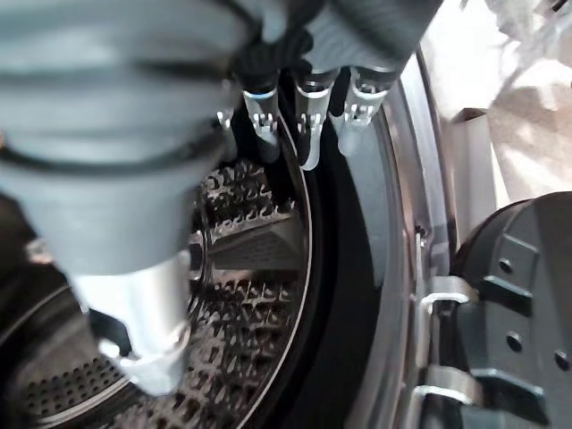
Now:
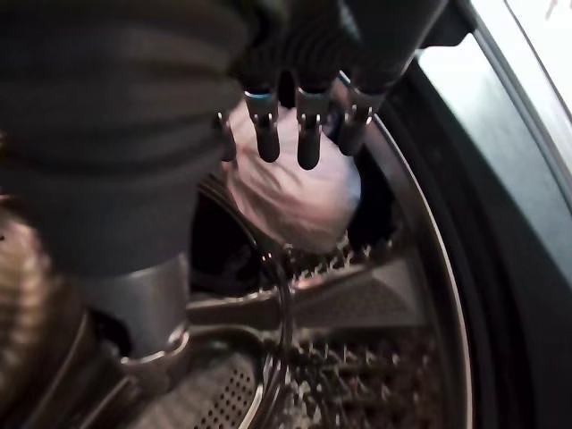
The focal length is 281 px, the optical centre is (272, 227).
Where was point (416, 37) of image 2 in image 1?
on the gripper
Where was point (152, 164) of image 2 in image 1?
on the gripper
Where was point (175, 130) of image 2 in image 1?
on the gripper
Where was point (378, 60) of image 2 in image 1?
on the gripper
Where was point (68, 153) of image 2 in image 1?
on the gripper
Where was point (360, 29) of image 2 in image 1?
on the gripper
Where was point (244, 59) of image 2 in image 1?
on the gripper
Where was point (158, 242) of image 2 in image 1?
on the gripper
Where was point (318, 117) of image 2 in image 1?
on the gripper
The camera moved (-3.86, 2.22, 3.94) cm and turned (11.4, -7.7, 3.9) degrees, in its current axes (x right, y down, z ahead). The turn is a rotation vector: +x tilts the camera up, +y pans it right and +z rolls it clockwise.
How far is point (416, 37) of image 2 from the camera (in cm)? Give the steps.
Match in image 1: it moves with the camera, so can't triangulate
Depth by eye ≈ 7.2 cm
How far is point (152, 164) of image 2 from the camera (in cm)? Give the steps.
Match in image 1: it moves with the camera, so can't triangulate
Depth by eye ≈ 5.5 cm
